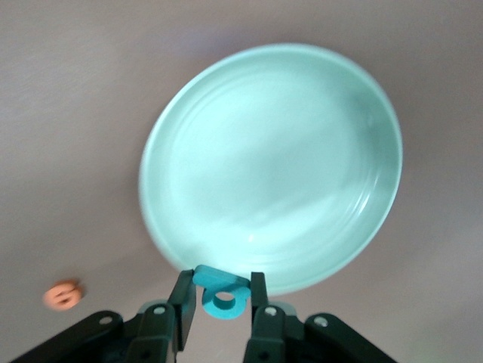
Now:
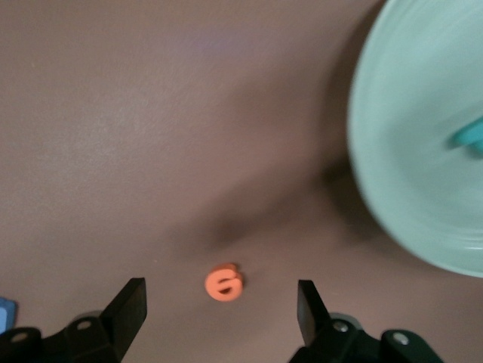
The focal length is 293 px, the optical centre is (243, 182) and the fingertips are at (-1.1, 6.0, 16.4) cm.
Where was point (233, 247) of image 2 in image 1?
[72, 264]
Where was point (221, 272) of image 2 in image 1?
[59, 287]
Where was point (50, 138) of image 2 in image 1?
out of view
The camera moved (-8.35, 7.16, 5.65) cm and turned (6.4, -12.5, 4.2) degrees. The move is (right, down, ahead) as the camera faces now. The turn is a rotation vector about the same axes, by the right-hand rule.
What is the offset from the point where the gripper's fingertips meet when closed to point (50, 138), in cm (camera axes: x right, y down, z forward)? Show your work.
In image 1: out of view, so can't triangulate
Estimated depth ≈ 19.1 cm
Right of the camera = (x - centre x) × depth / focal length = (50 - 243) × 19.1 / 293 = -12.6 cm
Down from the camera = (y - centre y) × depth / focal length = (138 - 182) × 19.1 / 293 = -2.9 cm
From the fingertips = (right, down, depth) - fingertips = (-12.6, -2.9, 19.1) - (-1.1, 6.0, 16.4) = (-11.5, -8.9, 2.7) cm
Would the fingertips close on that exact spot? no
